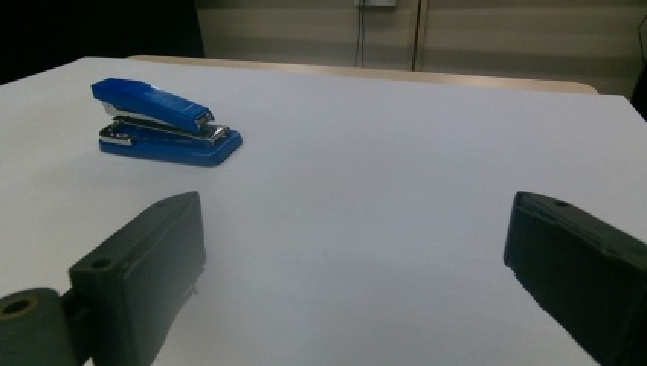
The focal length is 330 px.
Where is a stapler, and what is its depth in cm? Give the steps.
Pixel: (162, 128)
Endpoints: (109, 115), (237, 132)
Apparent size = √((237 - 109)² + (132 - 115)²) = 129 px
Physical size ≈ 12.3 cm
Distance = focal length · physical size / apparent size = 330 · 12.3 / 129 = 31.5 cm
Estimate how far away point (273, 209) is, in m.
0.229
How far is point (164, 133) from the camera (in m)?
0.291
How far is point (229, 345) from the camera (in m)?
0.153
